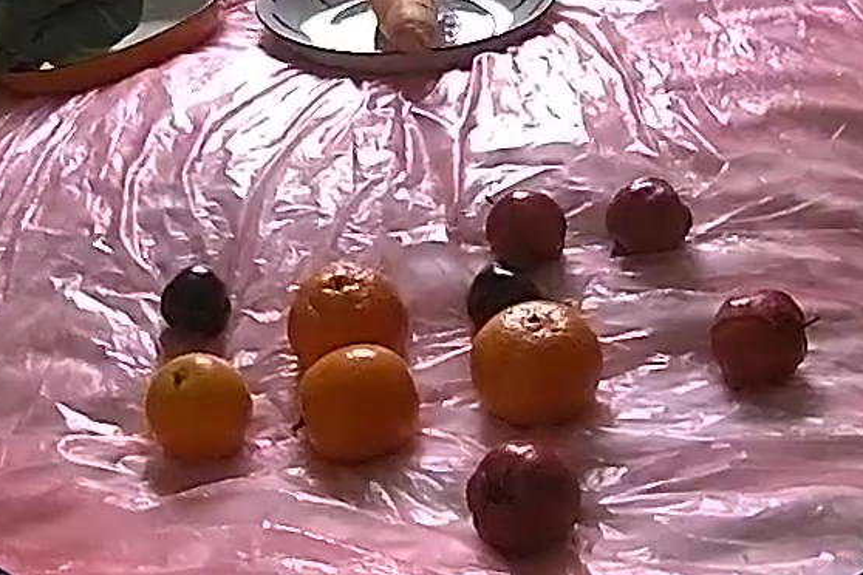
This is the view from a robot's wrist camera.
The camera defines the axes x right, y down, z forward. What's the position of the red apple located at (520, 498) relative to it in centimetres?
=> (2.7, 5.9, 27.2)
